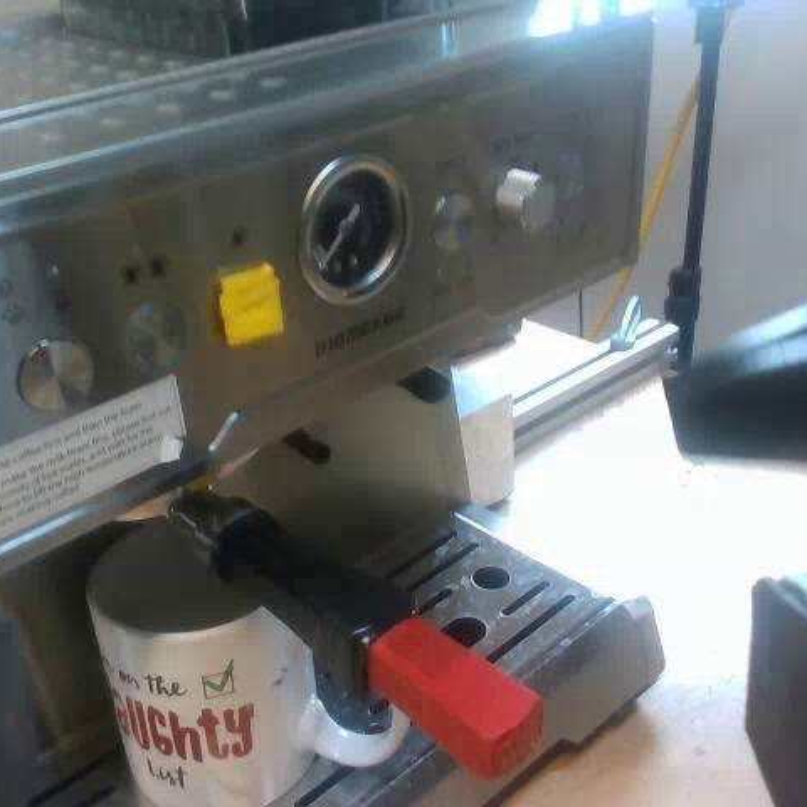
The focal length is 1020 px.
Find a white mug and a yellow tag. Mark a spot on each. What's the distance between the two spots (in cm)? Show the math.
White mug: at (197, 706), depth ≈ 36.8 cm
Yellow tag: at (249, 303), depth ≈ 29.3 cm
Offset across the image ≈ 13.9 cm
Depth offset = 36.8 - 29.3 = 7.5 cm
Total distance = sqrt(offset across the image^2 + depth offset^2) = sqrt(13.9^2 + 7.5^2) = 15.8 cm
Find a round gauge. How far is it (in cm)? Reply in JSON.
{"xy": [355, 229], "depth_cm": 31.8}
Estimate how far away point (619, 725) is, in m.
0.50
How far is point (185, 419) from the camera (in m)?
0.29
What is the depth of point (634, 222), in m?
0.42
